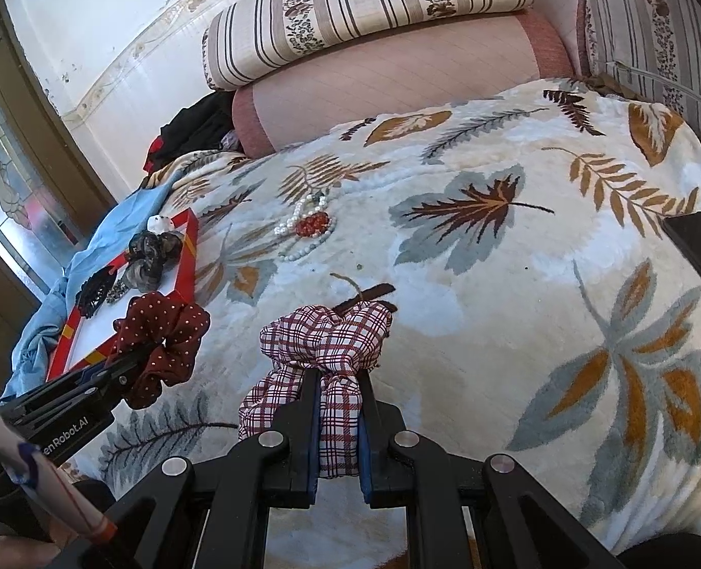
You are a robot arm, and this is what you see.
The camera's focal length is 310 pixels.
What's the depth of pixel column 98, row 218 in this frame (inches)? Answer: 41 in.
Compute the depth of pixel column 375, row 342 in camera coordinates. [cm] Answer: 11 cm.
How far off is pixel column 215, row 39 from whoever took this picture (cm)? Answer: 53 cm.
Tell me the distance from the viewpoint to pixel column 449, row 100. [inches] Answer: 21 in.
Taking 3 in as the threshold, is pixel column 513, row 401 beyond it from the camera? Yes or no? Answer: Yes.
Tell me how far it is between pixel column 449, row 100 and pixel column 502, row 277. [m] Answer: 0.50 m.
